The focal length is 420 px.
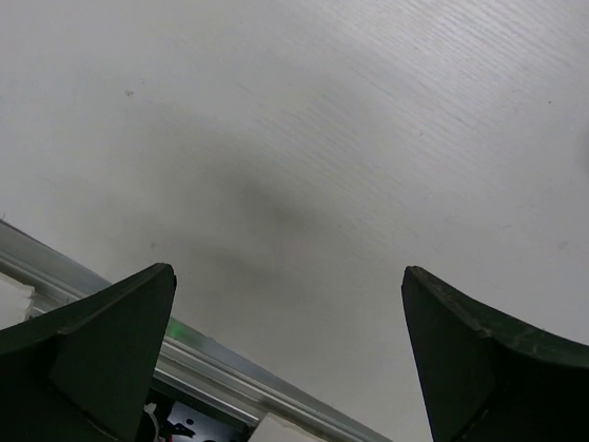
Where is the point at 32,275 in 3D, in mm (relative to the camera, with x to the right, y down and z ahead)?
(-204, 43, 321)

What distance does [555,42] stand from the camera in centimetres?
23.4

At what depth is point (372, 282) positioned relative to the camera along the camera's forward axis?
0.29 metres

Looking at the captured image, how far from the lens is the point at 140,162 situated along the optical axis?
28.2 cm

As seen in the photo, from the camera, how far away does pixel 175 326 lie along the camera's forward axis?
1.053 ft

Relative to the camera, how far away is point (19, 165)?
0.959 feet

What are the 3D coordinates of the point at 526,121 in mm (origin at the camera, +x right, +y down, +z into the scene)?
(142, -60, 249)

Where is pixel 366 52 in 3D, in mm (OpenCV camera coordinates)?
(43, -100, 246)

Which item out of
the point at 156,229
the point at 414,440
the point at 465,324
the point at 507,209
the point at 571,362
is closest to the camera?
the point at 571,362

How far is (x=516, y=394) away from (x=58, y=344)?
8.6cm

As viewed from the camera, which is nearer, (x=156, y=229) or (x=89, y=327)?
(x=89, y=327)

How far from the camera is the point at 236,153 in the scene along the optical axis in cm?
27.3

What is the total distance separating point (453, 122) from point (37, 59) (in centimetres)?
26.8

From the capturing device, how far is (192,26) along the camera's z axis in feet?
0.83

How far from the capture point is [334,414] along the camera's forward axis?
33.1cm

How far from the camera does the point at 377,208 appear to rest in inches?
10.83

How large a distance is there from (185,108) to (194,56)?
3.2 centimetres

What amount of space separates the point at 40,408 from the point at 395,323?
0.26m

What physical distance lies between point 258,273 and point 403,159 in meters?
0.13

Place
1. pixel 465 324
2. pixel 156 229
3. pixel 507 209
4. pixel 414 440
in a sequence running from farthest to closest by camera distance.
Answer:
1. pixel 414 440
2. pixel 156 229
3. pixel 507 209
4. pixel 465 324

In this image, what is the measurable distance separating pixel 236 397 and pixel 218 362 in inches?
1.54

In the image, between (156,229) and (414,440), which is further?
(414,440)
